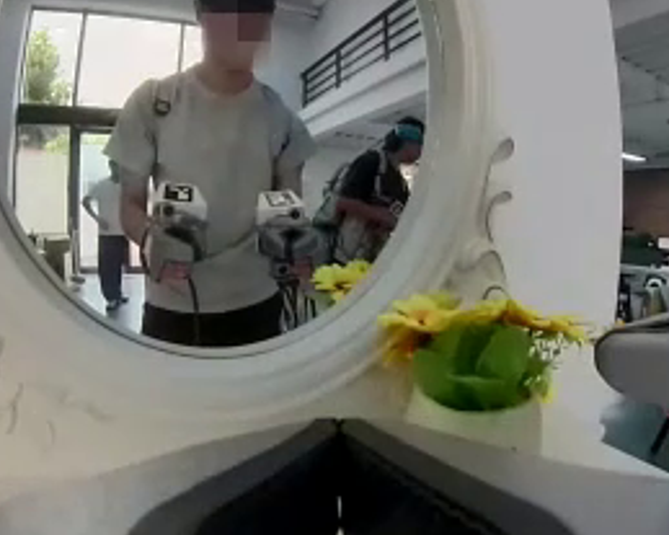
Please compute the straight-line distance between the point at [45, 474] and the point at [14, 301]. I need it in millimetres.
158 millimetres
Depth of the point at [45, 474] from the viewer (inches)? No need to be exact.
11 inches
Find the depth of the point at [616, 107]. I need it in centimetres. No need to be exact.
58 centimetres
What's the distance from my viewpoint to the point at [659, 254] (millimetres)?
4404 millimetres
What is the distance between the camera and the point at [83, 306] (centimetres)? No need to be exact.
29 centimetres
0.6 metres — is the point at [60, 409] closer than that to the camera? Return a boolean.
True
